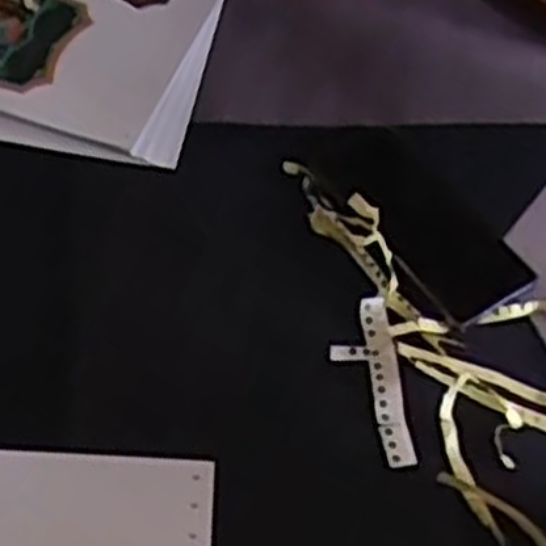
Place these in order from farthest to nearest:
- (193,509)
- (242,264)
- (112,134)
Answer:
1. (112,134)
2. (242,264)
3. (193,509)

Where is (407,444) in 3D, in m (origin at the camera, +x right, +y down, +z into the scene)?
(0.081, 0.103, 0.635)

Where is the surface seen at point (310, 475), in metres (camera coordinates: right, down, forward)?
(0.021, 0.118, 0.609)

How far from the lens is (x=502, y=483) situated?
62.1 centimetres

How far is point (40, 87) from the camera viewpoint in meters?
0.793

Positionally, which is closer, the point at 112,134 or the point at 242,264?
the point at 242,264

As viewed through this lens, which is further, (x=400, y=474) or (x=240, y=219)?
(x=240, y=219)

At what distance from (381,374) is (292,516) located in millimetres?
111

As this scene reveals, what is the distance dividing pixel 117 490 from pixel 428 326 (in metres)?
0.228

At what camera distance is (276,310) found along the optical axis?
0.662 m

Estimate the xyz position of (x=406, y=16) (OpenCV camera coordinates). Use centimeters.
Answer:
(11.7, -22.6, 89.5)

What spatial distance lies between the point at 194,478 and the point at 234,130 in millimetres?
297

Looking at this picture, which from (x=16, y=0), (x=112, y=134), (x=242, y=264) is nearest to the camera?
(x=242, y=264)

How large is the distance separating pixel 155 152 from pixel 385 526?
0.328 metres

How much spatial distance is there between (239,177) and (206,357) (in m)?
0.175

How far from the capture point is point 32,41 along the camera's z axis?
82.6 cm

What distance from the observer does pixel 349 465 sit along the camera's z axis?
0.618 m

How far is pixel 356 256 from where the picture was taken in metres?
0.720

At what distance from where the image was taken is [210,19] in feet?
3.014

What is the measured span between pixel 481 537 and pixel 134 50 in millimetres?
473

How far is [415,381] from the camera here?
0.664 metres

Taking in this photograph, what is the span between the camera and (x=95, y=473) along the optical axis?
0.603 metres
